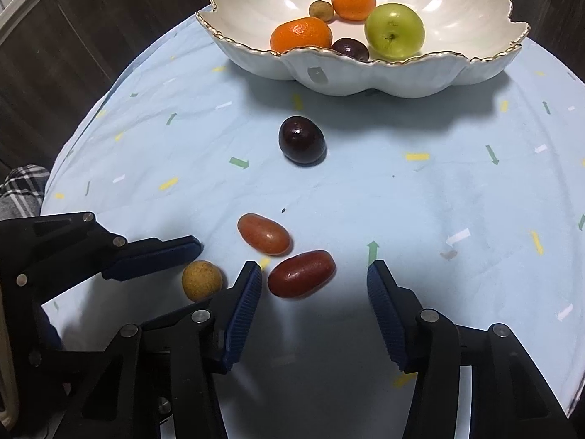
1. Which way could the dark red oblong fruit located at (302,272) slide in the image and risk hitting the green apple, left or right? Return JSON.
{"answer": "right"}
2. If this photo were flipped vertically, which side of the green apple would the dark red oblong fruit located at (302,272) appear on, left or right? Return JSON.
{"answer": "left"}
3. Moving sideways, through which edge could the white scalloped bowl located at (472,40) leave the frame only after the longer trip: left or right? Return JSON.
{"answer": "left"}
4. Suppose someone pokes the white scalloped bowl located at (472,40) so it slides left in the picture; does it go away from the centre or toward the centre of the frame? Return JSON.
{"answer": "toward the centre"}
